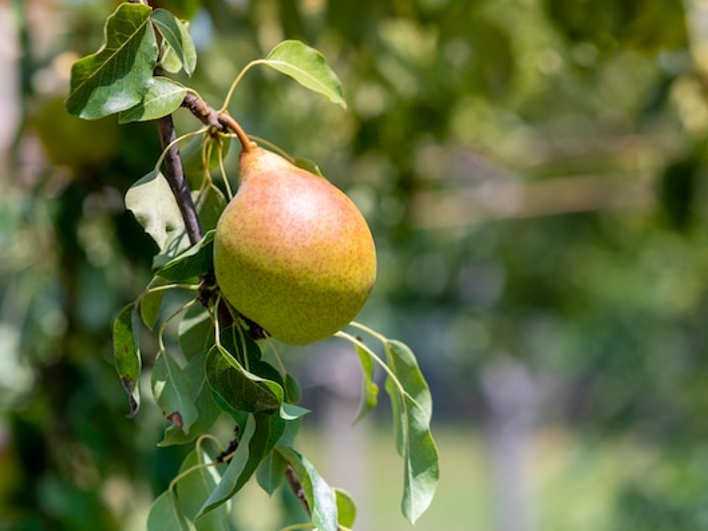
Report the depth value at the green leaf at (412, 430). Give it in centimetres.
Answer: 76 cm.
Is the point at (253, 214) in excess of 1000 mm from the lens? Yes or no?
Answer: No.
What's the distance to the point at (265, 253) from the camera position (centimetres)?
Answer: 71 cm.
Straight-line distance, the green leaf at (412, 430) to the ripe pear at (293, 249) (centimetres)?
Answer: 10 cm.
